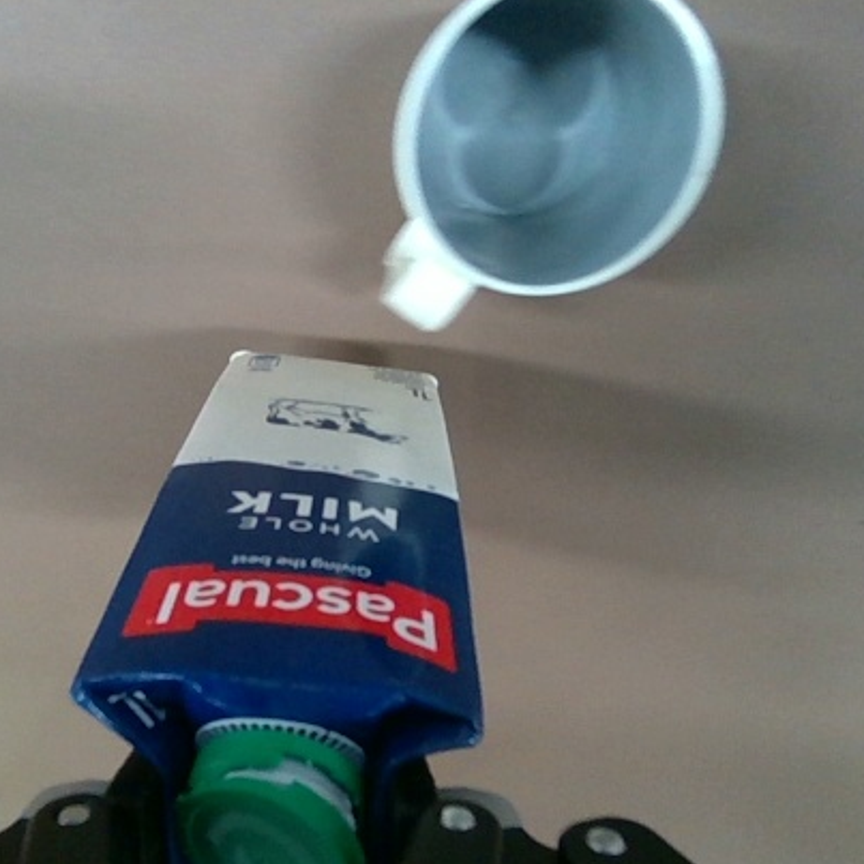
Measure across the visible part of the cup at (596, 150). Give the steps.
Physical size ≈ 8.3 cm
Opposite edges: (395, 137), (714, 159)
Size in the image = √((714 − 395)² + (159 − 137)²) = 320 px
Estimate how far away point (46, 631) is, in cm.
42.6
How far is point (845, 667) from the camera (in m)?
0.400
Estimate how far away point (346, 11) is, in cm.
29.0
